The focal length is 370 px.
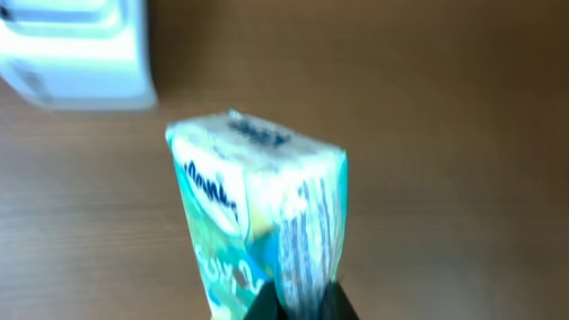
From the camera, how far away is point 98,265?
25.7cm

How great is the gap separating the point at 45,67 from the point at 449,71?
0.32 m

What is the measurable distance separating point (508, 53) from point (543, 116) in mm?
70

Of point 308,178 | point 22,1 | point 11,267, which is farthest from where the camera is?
point 11,267

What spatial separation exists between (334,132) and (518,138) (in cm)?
17.6

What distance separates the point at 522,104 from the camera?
0.34 m

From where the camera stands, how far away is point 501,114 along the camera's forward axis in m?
0.33

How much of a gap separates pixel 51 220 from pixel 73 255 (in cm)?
3.0

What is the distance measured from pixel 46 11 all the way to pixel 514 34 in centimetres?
39.8

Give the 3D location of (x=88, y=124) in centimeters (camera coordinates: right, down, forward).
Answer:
(-14.7, -2.7, 28.1)

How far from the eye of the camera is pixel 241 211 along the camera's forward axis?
89 millimetres

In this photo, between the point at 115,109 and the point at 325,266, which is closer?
the point at 325,266

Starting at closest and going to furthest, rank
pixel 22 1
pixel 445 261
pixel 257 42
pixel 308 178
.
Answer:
1. pixel 308 178
2. pixel 22 1
3. pixel 445 261
4. pixel 257 42

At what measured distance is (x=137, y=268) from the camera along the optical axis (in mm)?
259

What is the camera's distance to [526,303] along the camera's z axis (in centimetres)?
28.8

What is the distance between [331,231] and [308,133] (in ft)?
0.72

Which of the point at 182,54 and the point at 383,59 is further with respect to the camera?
the point at 383,59

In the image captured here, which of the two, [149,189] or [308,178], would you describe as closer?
[308,178]

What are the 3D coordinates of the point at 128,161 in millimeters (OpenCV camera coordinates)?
(-116, 1, 278)

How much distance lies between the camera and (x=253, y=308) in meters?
0.08

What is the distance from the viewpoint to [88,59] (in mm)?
228

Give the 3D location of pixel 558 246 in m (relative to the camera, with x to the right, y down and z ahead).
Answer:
(0.239, 0.075, 0.304)

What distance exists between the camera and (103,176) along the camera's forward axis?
0.27 meters
